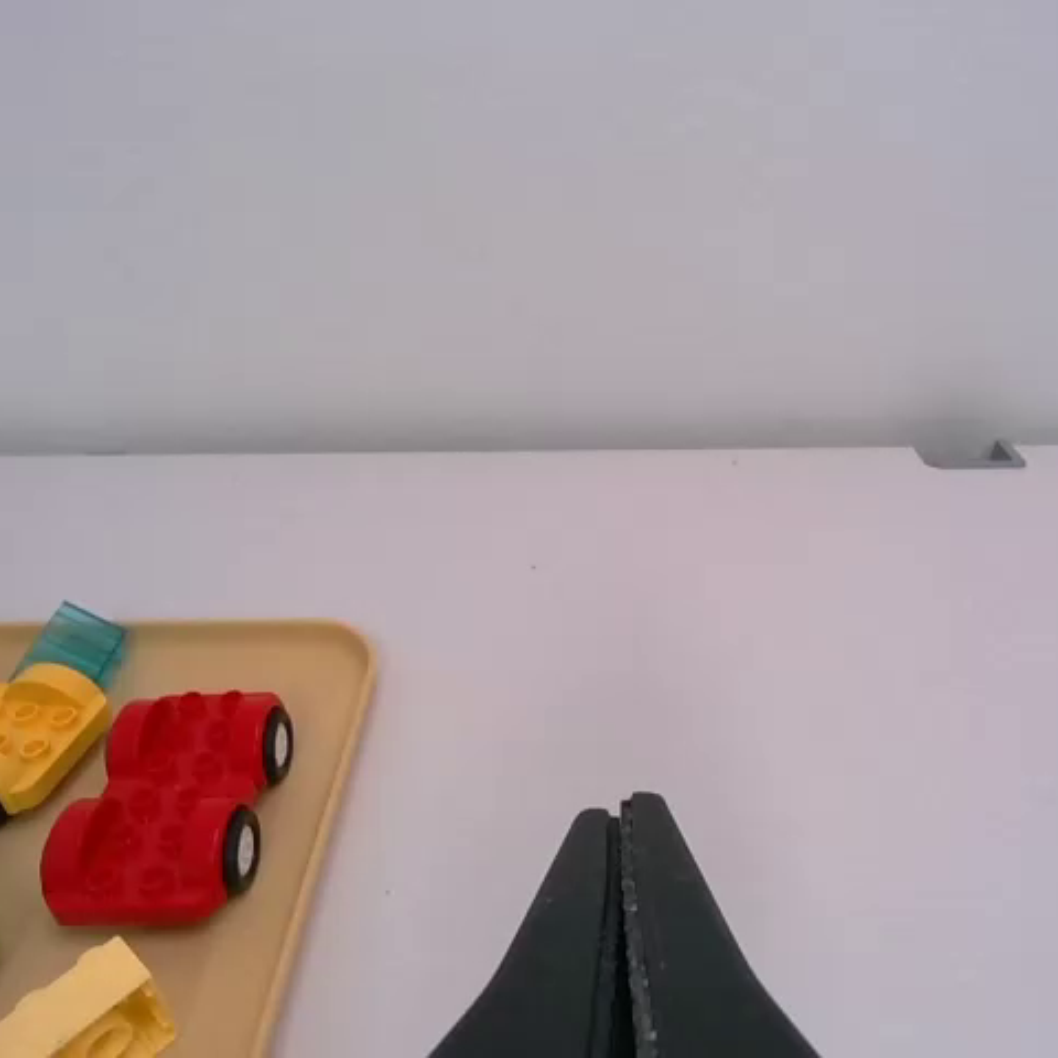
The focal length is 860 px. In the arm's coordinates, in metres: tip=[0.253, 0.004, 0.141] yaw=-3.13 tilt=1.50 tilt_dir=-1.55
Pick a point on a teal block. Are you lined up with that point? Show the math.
Teal block: pixel (80, 640)
Spot straight below the gripper: below the image
Offset right in the image ≈ -0.235 m
Offset up in the image ≈ 0.234 m
Image right, in the arm's axes = (cos(yaw), sin(yaw)) = (cos(-3.13), sin(-3.13)) = (-1.000, -0.012)
Image up, in the arm's axes = (-sin(yaw), cos(yaw)) = (0.012, -1.000)
Move = offset right × image right + offset up × image up = -0.235 × (-1.000, -0.012) + 0.234 × (0.012, -1.000) = (0.238, -0.231) m
New position = tip + move = (0.253, 0.004) + (0.238, -0.231) = (0.491, -0.227) m
Length of the move = √(0.238² + (-0.231)²) = 0.332 m
Lined up (within 0.02 m)? 0.332 ≥ 0.02, so no
